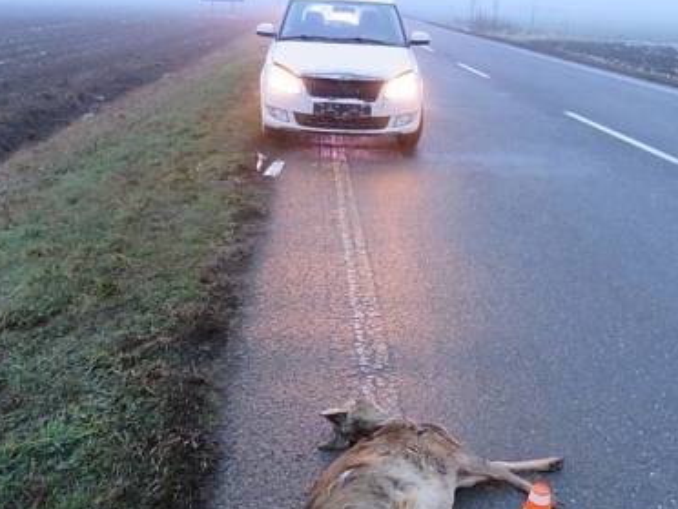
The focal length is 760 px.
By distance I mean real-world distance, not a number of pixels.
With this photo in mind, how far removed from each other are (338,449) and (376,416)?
21 centimetres

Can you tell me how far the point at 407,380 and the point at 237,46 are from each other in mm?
29010

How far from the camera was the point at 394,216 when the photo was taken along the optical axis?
628 centimetres

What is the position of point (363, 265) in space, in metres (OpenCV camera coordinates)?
(0.17, 0.07, 5.14)

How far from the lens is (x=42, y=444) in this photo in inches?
120

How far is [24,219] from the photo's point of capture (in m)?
7.20

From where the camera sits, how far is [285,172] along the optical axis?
7.84 metres

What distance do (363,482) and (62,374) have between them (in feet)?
6.01

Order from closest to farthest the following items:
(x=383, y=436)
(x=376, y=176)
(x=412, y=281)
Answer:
(x=383, y=436) < (x=412, y=281) < (x=376, y=176)

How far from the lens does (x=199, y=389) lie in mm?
3464

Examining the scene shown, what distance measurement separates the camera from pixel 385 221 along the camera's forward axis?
613cm

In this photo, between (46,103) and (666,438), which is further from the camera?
(46,103)

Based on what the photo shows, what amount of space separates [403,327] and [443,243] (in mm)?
1600

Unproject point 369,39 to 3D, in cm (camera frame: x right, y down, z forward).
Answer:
(39, -275, 961)

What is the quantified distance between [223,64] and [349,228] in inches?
666

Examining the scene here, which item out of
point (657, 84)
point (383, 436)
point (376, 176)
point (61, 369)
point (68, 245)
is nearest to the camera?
point (383, 436)

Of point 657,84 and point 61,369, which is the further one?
point 657,84

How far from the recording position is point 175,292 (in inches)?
177

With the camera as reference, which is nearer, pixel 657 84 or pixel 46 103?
pixel 46 103

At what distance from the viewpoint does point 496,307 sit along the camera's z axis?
4.49 m

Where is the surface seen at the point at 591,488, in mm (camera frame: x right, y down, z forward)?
(960, 887, 2842)

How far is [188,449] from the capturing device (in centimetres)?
301

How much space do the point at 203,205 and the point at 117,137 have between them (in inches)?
200
